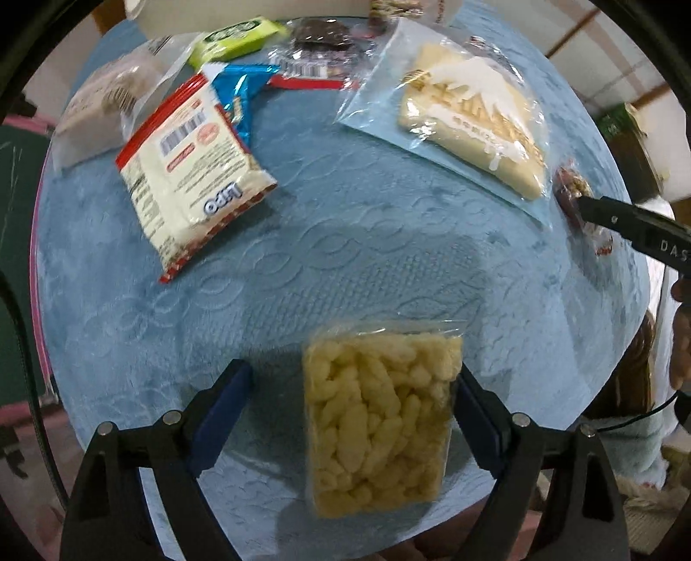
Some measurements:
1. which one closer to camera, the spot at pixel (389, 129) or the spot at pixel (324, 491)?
That would be the spot at pixel (324, 491).
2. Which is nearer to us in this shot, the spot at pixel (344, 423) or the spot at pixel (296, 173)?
That would be the spot at pixel (344, 423).
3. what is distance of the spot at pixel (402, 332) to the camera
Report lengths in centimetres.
Somewhere near 12.8 centimeters.
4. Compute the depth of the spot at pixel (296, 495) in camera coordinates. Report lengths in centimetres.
11.3 centimeters, roughly.
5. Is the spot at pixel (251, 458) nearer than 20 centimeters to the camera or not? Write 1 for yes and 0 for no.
1
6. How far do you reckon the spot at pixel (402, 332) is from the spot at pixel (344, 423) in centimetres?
Straight line: 5.6 centimeters.
